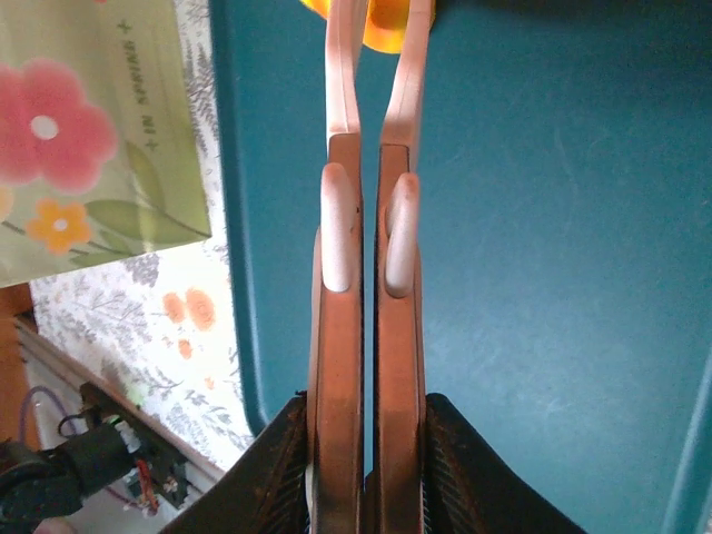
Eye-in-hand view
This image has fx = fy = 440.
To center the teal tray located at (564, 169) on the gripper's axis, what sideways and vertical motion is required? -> right: 8.0 centimetres and up: 3.0 centimetres
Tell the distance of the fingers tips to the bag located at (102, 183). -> 23.8 centimetres
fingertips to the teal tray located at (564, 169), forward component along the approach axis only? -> 10.1 centimetres
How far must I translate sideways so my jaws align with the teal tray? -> right: 8.0 centimetres
